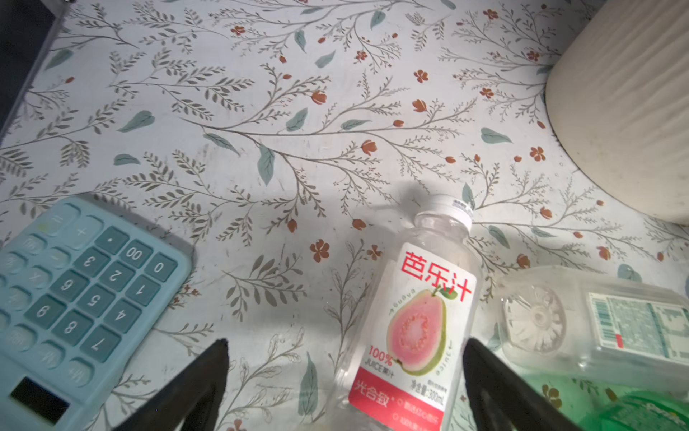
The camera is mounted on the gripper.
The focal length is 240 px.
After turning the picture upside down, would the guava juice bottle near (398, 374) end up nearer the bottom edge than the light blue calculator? no
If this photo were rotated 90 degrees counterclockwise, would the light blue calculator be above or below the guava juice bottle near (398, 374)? below
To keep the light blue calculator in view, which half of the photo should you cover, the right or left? right
